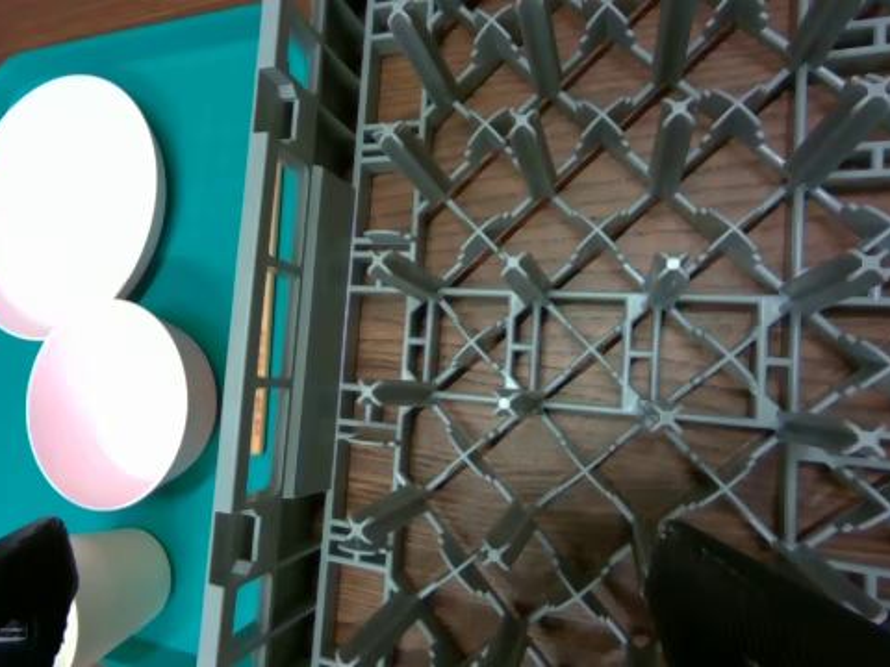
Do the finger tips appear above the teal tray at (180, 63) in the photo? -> no
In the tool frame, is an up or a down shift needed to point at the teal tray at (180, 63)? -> up
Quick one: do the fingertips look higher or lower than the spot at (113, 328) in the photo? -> lower
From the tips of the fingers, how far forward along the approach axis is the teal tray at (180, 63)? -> about 14.6 inches
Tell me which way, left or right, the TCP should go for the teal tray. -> left
